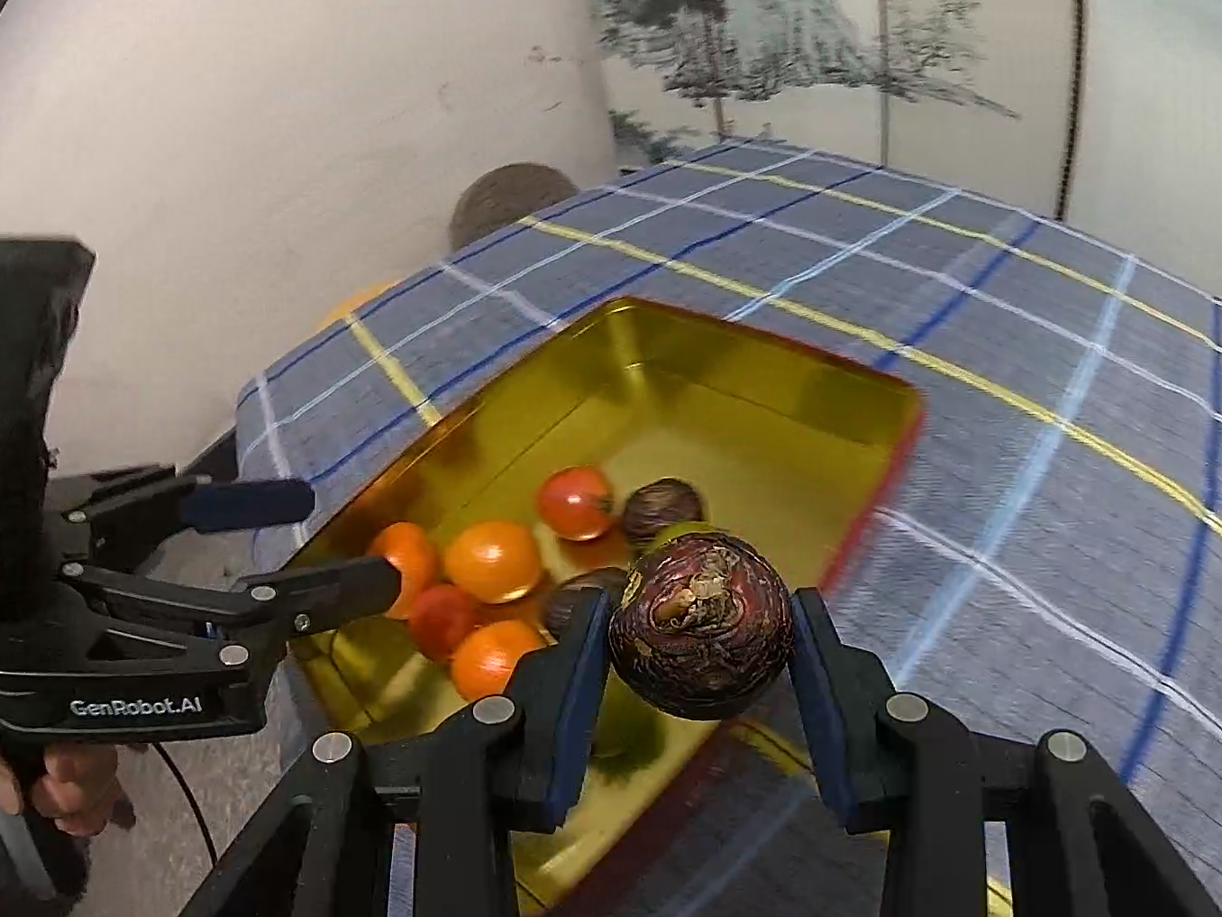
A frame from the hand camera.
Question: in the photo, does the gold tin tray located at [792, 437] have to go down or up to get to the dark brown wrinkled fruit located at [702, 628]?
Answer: Down

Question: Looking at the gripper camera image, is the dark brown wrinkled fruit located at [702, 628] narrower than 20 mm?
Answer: Nope

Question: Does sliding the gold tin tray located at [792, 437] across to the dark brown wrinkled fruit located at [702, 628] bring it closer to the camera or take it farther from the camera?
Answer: Closer

